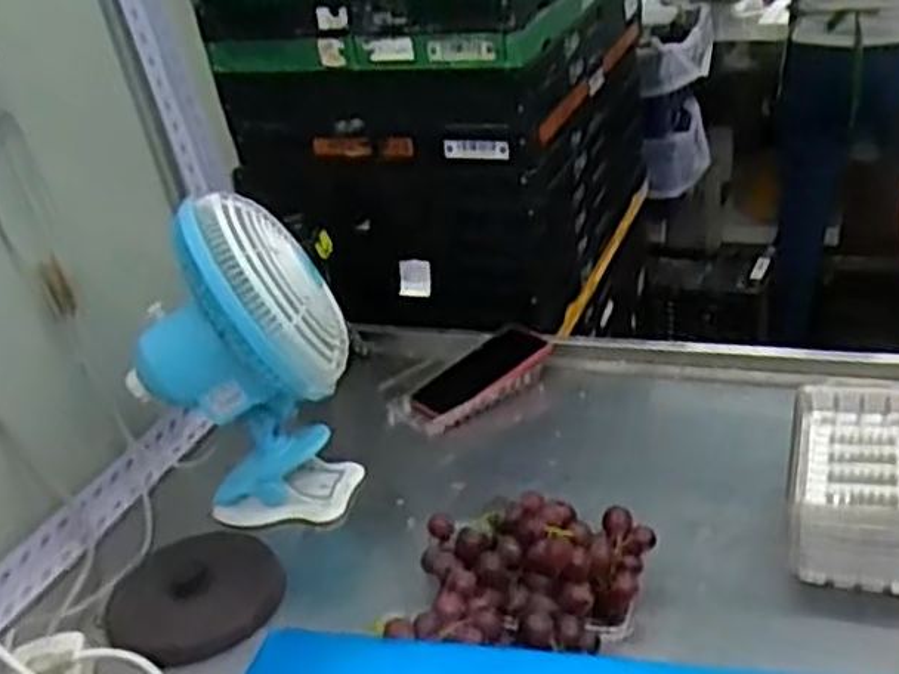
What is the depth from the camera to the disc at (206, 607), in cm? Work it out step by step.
Opposite edges: (107, 637), (281, 562)
True span across the line of sight ≈ 16.2 cm
Span in pixels = √((281 - 107)² + (637 - 562)²) = 189 px
Focal length ≈ 980 px
Depth = focal length × true span / span in pixels = 980 × 16.2 / 189 = 84.0 cm
